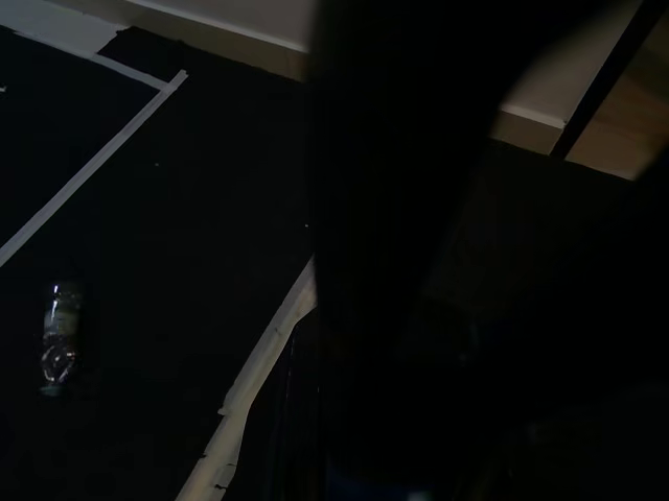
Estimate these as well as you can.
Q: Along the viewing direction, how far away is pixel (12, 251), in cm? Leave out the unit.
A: 78.0
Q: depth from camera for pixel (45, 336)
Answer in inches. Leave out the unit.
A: 27.1
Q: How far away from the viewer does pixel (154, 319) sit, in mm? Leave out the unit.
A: 710
